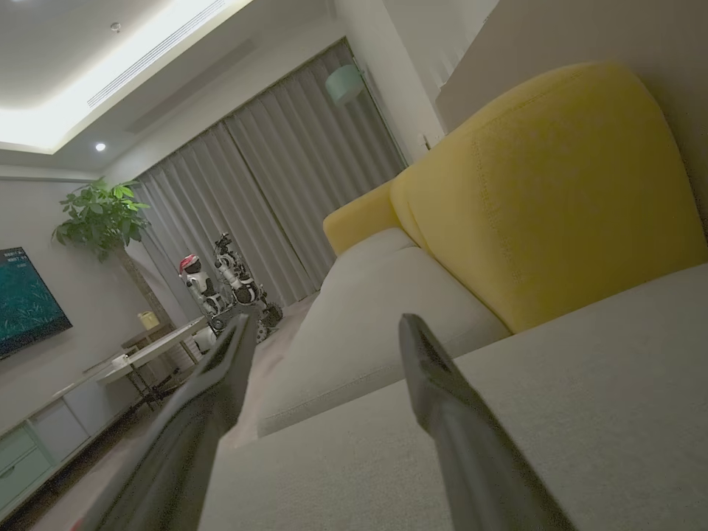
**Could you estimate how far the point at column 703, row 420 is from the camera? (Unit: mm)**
about 270 mm

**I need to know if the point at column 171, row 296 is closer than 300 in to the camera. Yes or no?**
yes

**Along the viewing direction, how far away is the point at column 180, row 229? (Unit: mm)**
about 4040 mm

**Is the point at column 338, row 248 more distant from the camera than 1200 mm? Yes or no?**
yes

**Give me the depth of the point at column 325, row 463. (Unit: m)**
about 0.420 m

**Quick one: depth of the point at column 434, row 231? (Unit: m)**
about 1.230 m

